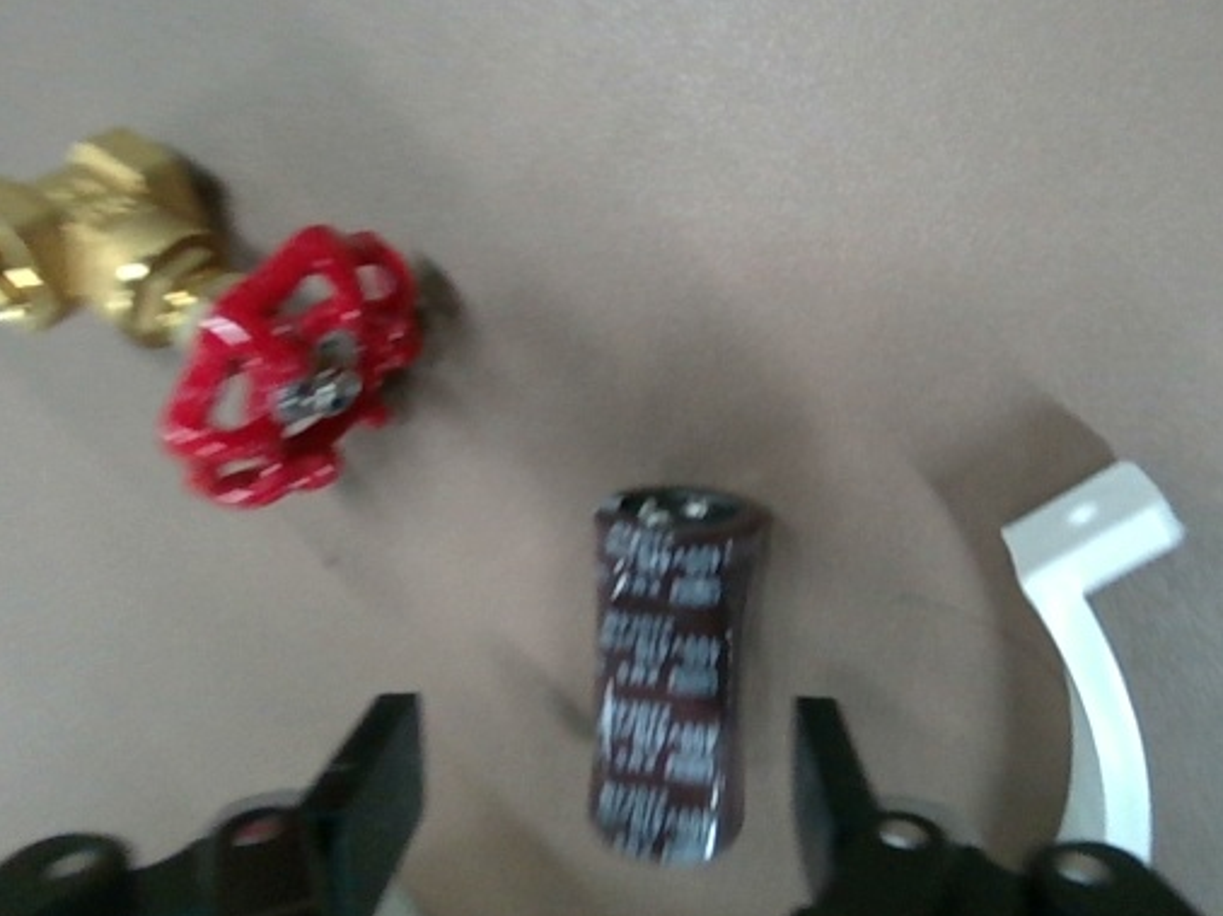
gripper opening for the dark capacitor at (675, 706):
2.4 centimetres
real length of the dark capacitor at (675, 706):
6.6 centimetres
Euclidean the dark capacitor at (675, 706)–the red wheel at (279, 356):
8.5 centimetres
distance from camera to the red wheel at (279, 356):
14.1 centimetres
